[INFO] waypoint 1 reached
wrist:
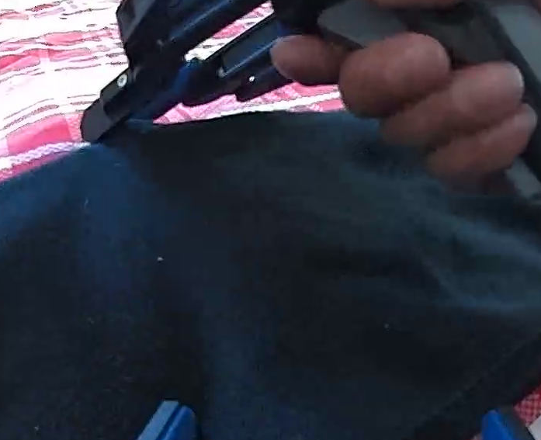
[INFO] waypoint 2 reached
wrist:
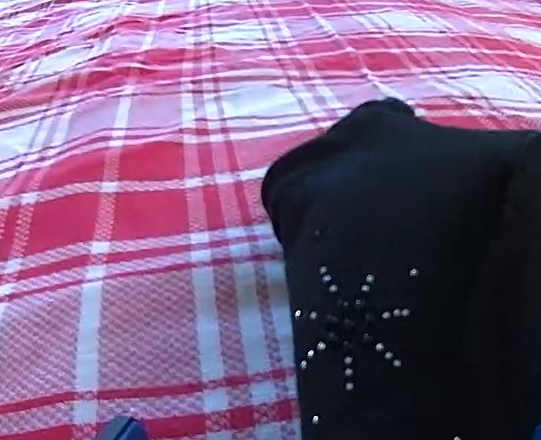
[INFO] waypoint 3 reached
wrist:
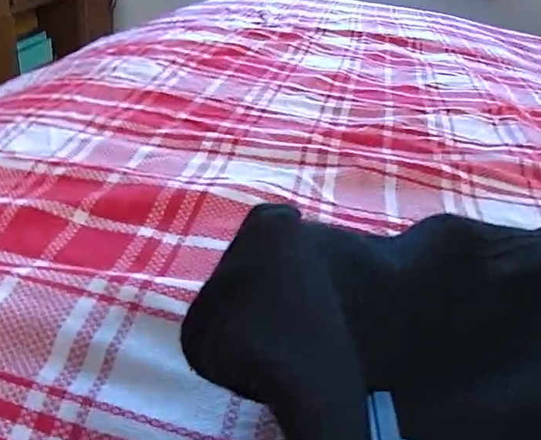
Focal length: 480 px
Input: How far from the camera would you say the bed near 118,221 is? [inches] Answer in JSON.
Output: {"result_in": 9.3}
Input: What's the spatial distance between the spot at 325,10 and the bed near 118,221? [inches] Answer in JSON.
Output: {"result_in": 37.2}
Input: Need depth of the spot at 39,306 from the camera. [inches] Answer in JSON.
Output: {"result_in": 6.9}
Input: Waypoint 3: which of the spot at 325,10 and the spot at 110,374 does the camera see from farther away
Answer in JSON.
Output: {"result": "spot at 325,10"}
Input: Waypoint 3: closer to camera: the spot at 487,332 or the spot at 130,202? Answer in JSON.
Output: {"result": "spot at 487,332"}
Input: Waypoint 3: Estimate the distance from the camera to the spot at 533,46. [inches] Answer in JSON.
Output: {"result_in": 39.9}
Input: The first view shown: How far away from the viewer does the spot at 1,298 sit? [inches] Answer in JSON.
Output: {"result_in": 5.1}
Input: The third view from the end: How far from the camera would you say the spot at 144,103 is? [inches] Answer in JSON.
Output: {"result_in": 7.2}
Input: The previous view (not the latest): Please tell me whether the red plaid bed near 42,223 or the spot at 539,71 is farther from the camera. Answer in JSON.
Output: {"result": "spot at 539,71"}
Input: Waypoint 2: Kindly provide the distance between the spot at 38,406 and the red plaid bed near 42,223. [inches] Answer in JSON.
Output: {"result_in": 3.6}
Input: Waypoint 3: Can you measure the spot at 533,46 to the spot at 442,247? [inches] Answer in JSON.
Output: {"result_in": 45.0}
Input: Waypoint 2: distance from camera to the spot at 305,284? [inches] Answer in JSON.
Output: {"result_in": 5.0}
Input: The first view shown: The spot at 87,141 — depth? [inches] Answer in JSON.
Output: {"result_in": 7.7}
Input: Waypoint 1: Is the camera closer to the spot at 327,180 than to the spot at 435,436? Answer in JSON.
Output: {"result": false}
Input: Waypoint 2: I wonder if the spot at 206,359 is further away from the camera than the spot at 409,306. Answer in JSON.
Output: {"result": true}
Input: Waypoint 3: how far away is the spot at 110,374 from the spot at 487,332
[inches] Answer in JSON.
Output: {"result_in": 5.2}
